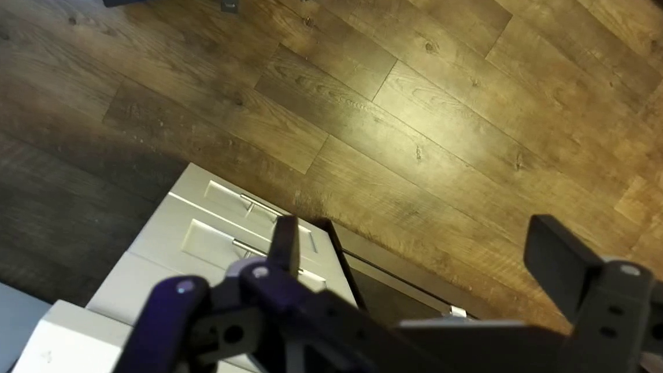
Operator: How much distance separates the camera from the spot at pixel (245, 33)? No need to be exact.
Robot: 4 ft
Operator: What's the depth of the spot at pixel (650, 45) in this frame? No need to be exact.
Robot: 5 ft
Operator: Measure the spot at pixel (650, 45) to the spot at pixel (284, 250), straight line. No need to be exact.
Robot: 6 ft
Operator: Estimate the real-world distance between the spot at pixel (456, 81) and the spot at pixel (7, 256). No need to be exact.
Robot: 5 ft
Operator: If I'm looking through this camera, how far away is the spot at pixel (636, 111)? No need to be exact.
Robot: 5 ft
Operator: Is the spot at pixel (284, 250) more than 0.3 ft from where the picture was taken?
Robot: yes
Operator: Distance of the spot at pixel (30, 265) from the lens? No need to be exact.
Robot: 4 ft
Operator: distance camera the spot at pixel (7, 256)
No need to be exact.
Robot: 4 ft
